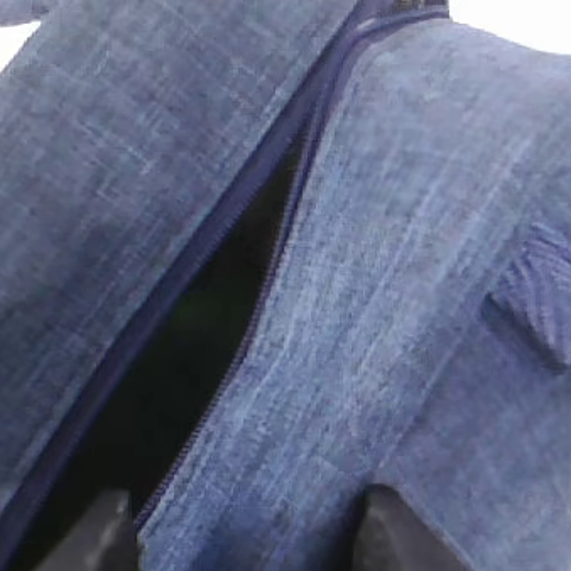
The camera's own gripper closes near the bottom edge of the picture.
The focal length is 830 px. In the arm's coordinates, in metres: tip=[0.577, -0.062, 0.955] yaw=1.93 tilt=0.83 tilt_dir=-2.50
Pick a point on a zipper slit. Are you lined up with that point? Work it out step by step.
Zipper slit: at (342, 63)
Going straight down, the gripper lands at: (238, 545)
Gap right in the picture ≈ 0.021 m
Gap up in the picture ≈ 0.073 m
Picture right, in the arm's axes = (cos(yaw), sin(yaw)) = (cos(1.93), sin(1.93)) = (-0.352, 0.936)
Picture up, in the arm's axes = (-sin(yaw), cos(yaw)) = (-0.936, -0.352)
Move = gap right × picture right + gap up × picture up = 0.021 × (-0.352, 0.936) + 0.073 × (-0.936, -0.352) = (-0.076, -0.006) m
New position = tip + move = (0.577, -0.062) + (-0.076, -0.006) = (0.501, -0.068) m
Distance to move = √((-0.076)² + (-0.006)²) = 0.076 m
Lined up (within 0.02 m)? 0.076 ≥ 0.02, so no
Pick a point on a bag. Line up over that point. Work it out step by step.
Bag: at (421, 173)
Going straight down, the gripper lands at: (238, 545)
Gap right in the picture ≈ 0.032 m
Gap up in the picture ≈ 0.050 m
Picture right, in the arm's axes = (cos(yaw), sin(yaw)) = (cos(1.93), sin(1.93)) = (-0.352, 0.936)
Picture up, in the arm's axes = (-sin(yaw), cos(yaw)) = (-0.936, -0.352)
Move = gap right × picture right + gap up × picture up = 0.032 × (-0.352, 0.936) + 0.050 × (-0.936, -0.352) = (-0.058, 0.012) m
New position = tip + move = (0.577, -0.062) + (-0.058, 0.012) = (0.519, -0.050) m
Distance to move = √((-0.058)² + 0.012²) = 0.059 m
Lined up before moving (within 0.02 m)? 0.059 ≥ 0.02, so no
